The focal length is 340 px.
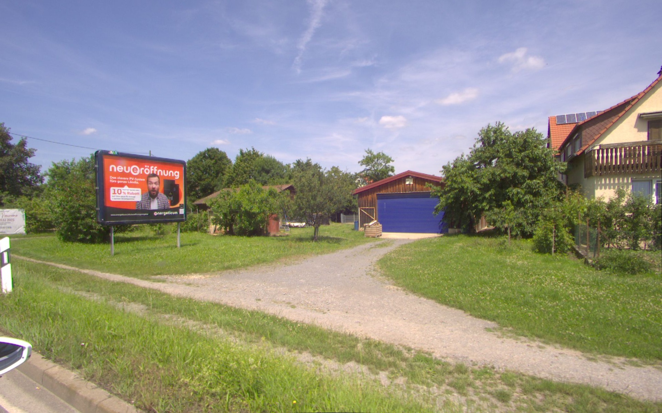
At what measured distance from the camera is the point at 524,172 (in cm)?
1872

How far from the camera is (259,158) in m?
55.8

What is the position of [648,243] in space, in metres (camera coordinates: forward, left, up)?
(13.33, -12.47, -1.17)

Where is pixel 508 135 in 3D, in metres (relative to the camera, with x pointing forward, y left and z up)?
(19.54, -10.21, 4.30)

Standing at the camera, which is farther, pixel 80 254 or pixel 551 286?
pixel 80 254

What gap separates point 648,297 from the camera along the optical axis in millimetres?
6744

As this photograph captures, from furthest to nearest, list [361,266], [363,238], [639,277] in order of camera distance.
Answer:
[363,238], [361,266], [639,277]

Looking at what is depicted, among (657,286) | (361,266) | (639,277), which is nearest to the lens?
(657,286)

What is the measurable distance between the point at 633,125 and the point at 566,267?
11.8m

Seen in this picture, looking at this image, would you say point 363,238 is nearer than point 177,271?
No

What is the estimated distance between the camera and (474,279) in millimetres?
8296

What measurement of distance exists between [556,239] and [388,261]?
640 centimetres

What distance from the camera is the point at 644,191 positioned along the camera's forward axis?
1510cm

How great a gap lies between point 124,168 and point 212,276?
23.1ft

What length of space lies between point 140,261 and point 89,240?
11139 millimetres

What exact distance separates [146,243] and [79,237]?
4.06 metres

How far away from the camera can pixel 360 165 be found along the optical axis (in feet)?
199

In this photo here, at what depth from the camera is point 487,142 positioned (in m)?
21.4

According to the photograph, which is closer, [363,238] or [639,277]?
[639,277]

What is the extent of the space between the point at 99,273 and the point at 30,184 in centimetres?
2957

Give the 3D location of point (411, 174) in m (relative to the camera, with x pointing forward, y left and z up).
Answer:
(27.46, -6.48, 3.00)

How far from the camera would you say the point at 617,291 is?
23.6 feet

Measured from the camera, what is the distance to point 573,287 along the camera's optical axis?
300 inches
